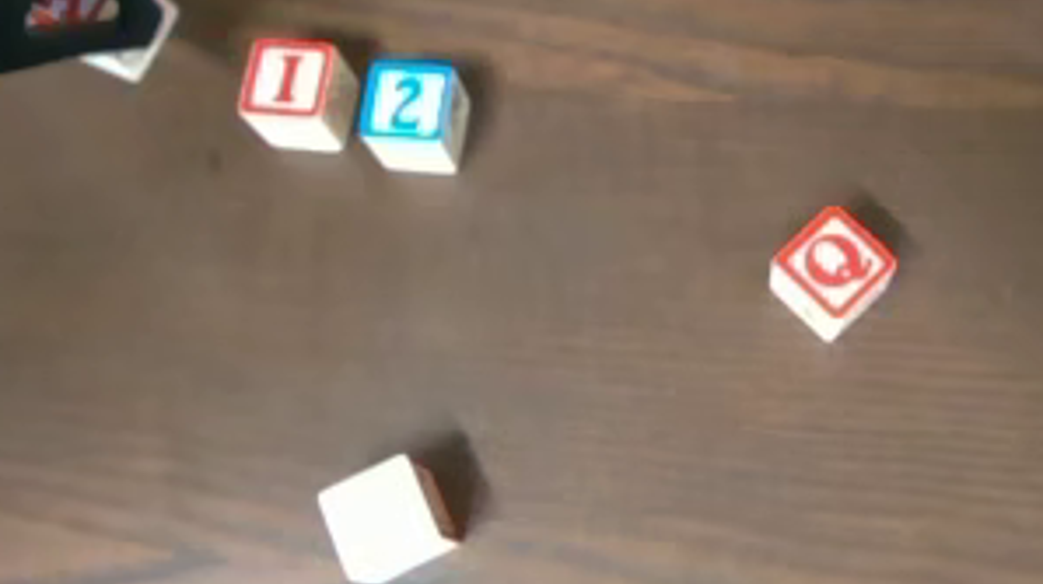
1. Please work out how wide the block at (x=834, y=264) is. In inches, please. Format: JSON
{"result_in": 1.4}
